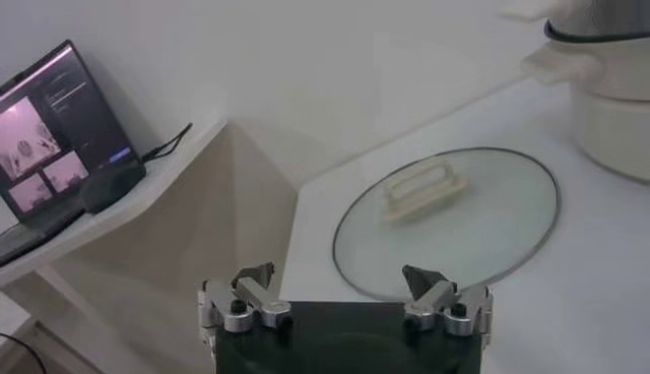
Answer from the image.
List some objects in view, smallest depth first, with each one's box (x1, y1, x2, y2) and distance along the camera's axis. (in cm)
white electric pot: [522, 39, 650, 181], 28.5 cm
glass pot lid: [333, 147, 561, 301], 38.7 cm
black computer mouse: [80, 161, 146, 214], 45.1 cm
black laptop: [0, 41, 140, 265], 66.1 cm

